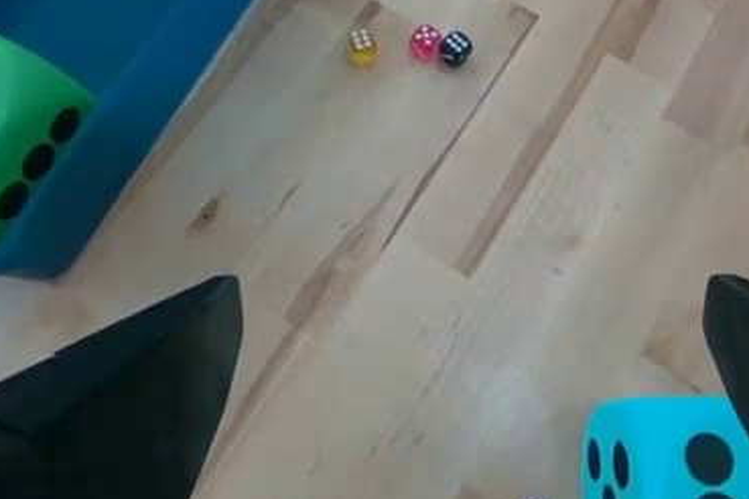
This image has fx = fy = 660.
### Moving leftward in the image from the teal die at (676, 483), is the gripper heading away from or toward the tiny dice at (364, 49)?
toward

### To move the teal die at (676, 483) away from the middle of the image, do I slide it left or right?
right

